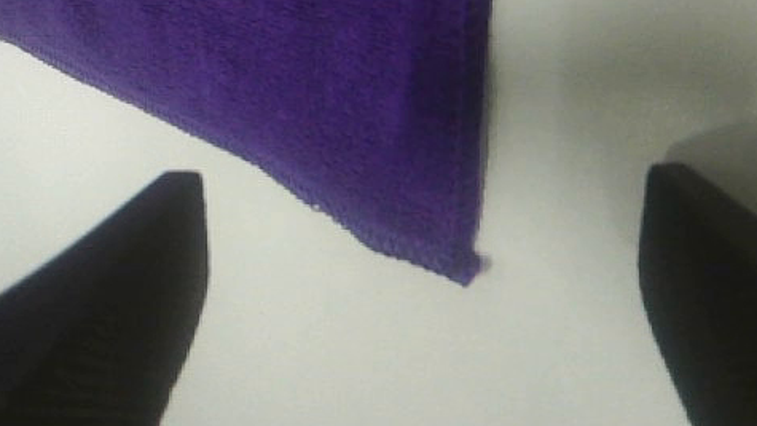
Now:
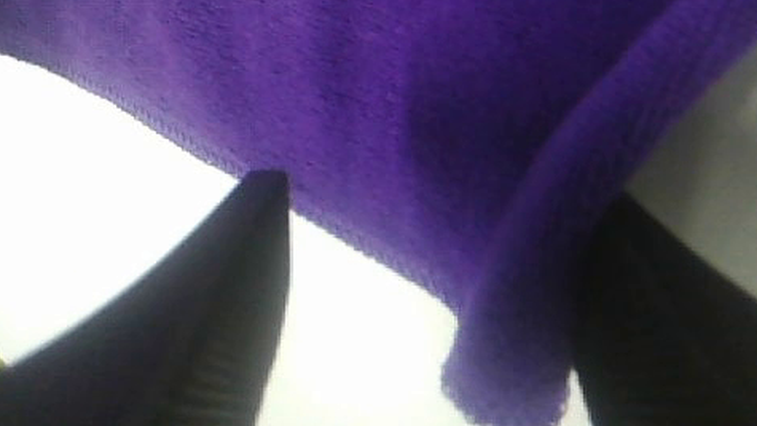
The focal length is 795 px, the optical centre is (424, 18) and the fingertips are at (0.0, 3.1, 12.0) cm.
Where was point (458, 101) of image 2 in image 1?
out of view
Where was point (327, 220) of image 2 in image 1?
[157, 109]
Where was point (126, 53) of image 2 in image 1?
[20, 2]
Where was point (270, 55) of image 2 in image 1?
out of view
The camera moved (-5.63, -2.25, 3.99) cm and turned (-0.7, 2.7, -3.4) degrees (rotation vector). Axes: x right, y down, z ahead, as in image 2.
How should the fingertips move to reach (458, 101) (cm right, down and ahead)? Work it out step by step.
Same point in image 1: out of view, so can't triangulate
Depth ≈ 13.0 cm
Right of the camera = (x - centre x) · depth / focal length = (458 - 424) · 13.0 / 795 = 0.6 cm
Down from the camera = (y - centre y) · depth / focal length = (101 - 18) · 13.0 / 795 = 1.4 cm
From the fingertips = (right, down, depth) - fingertips = (0.6, 1.4, 13.0) - (0.0, 3.1, 12.0) = (0.6, -1.7, 1.0) cm
Between the fingers? no
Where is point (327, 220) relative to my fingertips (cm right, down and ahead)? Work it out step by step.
Same point in image 1: (157, 109)
Lens distortion: small
Corrected for the turn = (157, 109) rotated by (0.7, -2.7, 3.4) degrees = (110, 83)
Disparity in x = 110 - 327 = -217 px
Pixels from centre = 110 - 424 = -314 px
Depth = (focal length · move right - pixels from centre · move ahead) / disparity = (795 · (-5.63) - (-314) · 3.99) / (-217) = (-4475.85 - (-1252.86)) / (-217) = -3222.99 / (-217) = 14.9 cm
Right of the camera = (x - centre x) · depth / focal length = (327 - 424) · 14.9 / 795 = -1.8 cm
Down from the camera = (y - centre y) · depth / focal length = (220 - 18) · 14.9 / 795 = 3.8 cm
From the fingertips = (right, down, depth) - fingertips = (-1.8, 3.8, 14.9) - (0.0, 3.1, 12.0) = (-1.8, 0.7, 2.9) cm
Between the fingers? no
